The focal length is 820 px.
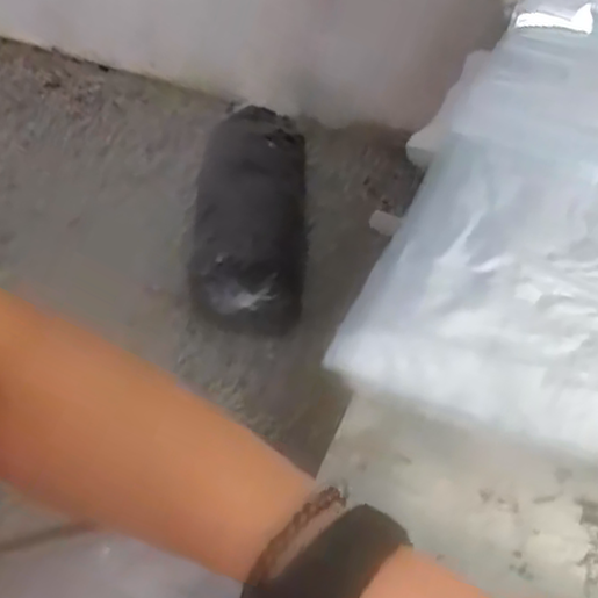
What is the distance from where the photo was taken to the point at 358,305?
32.22 inches

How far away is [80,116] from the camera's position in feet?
6.233

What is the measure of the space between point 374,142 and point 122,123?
1.890 ft

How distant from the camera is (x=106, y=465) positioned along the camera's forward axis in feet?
1.039

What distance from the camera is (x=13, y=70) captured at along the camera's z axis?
6.387 feet

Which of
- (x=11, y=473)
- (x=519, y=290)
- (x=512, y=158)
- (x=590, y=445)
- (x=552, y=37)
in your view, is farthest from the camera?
(x=552, y=37)

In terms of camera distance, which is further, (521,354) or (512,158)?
(512,158)

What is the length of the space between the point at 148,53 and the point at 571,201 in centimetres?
129.1

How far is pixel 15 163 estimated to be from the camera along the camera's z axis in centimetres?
192.1

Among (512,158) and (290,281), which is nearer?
(512,158)

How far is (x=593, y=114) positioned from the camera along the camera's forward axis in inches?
34.99

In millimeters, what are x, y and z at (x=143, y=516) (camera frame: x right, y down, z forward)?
(-58, 81, 322)

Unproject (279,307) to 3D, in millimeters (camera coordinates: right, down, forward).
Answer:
(-33, 13, 1426)

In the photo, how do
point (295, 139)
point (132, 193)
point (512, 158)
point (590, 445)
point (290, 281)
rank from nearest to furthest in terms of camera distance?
point (590, 445) → point (512, 158) → point (290, 281) → point (295, 139) → point (132, 193)

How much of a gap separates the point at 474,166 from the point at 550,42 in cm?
23.3

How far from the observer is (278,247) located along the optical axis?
4.790 ft

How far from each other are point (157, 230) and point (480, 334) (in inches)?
45.71

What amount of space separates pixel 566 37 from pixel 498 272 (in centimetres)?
38.8

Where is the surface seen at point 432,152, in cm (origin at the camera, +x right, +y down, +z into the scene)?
(15.4, -16.9, 92.9)

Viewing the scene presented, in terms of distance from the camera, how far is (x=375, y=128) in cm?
174.3

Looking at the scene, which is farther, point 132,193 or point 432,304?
point 132,193

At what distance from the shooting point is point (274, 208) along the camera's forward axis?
1503 millimetres

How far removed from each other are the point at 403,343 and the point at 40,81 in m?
1.453
